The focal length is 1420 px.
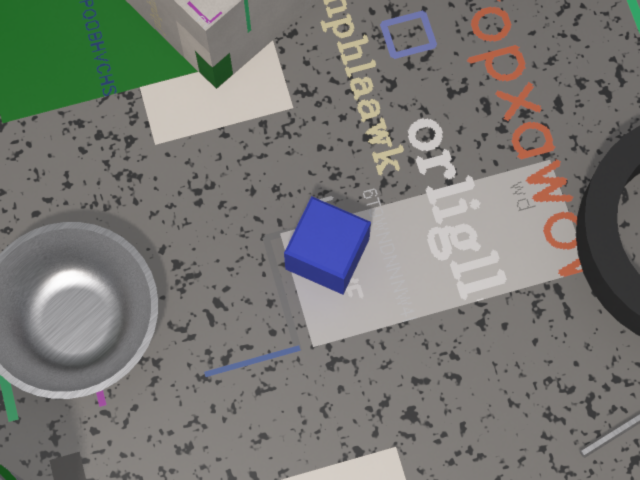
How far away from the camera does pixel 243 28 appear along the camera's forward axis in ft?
2.07

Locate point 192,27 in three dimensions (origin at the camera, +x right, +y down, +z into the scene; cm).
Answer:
(-5.5, -9.2, 61.5)

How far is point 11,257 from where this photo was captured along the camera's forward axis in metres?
0.61

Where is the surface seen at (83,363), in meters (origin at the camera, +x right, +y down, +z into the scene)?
(-0.103, 0.054, 0.618)

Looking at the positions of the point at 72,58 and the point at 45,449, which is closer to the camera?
the point at 45,449

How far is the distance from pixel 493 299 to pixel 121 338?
165 mm

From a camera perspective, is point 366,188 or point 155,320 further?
point 366,188

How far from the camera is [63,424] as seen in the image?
2.016 ft

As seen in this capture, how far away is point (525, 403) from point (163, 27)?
237 mm

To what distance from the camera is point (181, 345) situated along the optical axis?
0.62 m

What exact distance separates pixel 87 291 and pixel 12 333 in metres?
0.04

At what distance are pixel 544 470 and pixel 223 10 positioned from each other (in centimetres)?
23.9

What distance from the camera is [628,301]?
23.82 inches

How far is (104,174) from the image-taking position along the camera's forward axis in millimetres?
649

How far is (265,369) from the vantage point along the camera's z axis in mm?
621

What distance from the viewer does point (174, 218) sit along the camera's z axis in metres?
0.64
